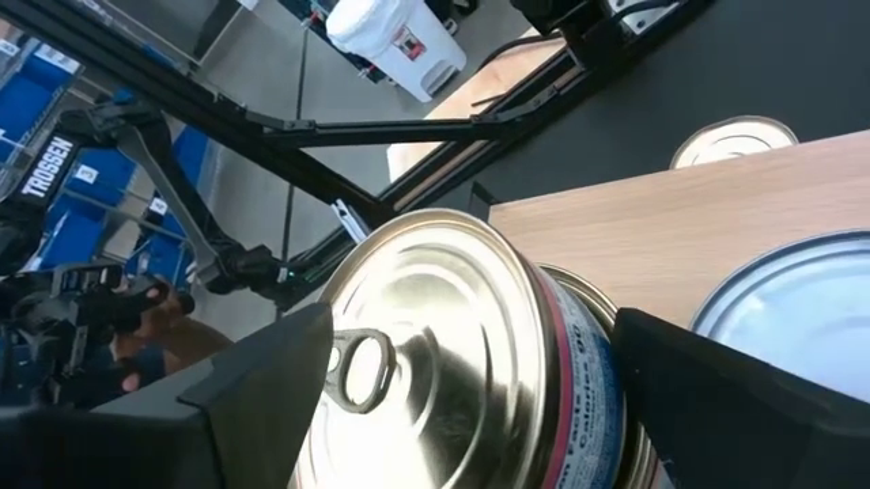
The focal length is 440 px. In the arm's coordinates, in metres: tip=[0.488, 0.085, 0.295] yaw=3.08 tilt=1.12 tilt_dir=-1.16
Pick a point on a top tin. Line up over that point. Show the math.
Top tin: pixel (341, 341)
Where the gripper would land: (750, 446)
Gap right in the image: about -0.028 m
Gap up in the image: about -0.004 m
Image right, in the arm's axes = (cos(yaw), sin(yaw)) = (cos(3.08), sin(3.08)) = (-0.998, 0.062)
Image up, in the arm's axes = (-sin(yaw), cos(yaw)) = (-0.062, -0.998)
Move = gap right * image right + gap up * image up = -0.028 * (-0.998, 0.062) + (-0.004) * (-0.062, -0.998) = (0.028, 0.002) m
New position = tip + move = (0.488, 0.085) + (0.028, 0.002) = (0.516, 0.087) m
Distance to move = sqrt(0.028^2 + 0.002^2) = 0.028 m
Already lined up (within 0.02 m)? 0.028 >= 0.02, so no
